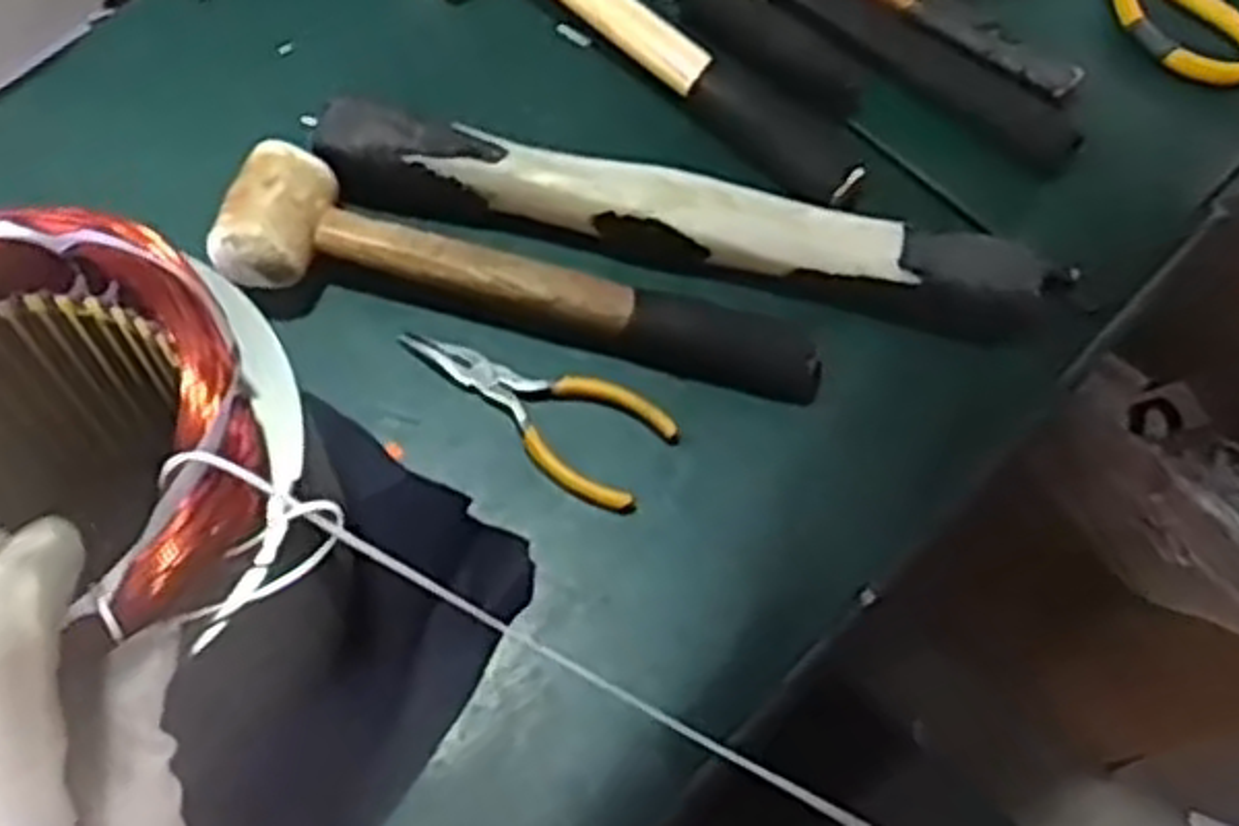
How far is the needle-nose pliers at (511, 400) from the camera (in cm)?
51.5
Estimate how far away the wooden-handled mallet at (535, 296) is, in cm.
52.4
